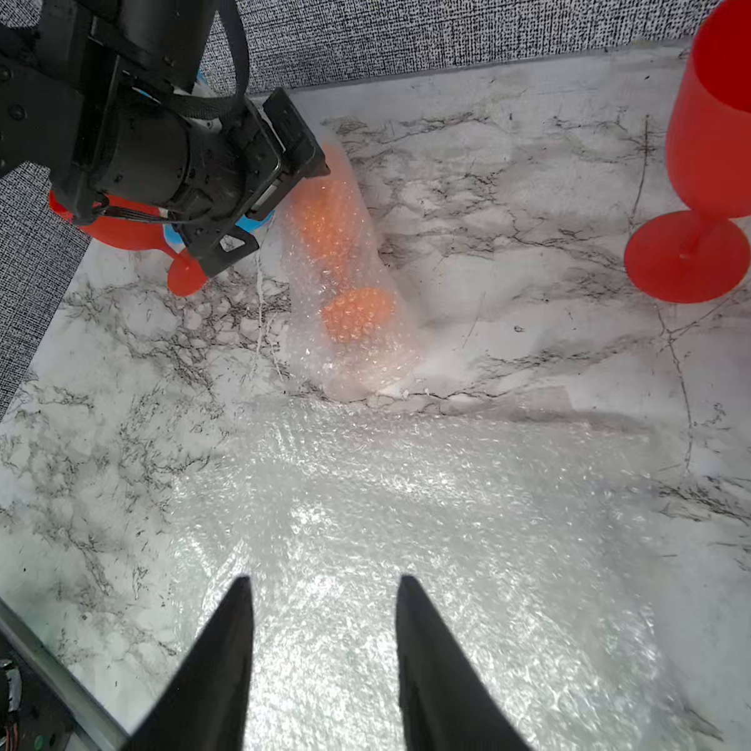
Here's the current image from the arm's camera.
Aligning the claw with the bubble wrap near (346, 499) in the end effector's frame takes 1.7cm to the right and 17.6cm down.
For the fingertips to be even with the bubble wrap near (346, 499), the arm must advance 21.9cm.
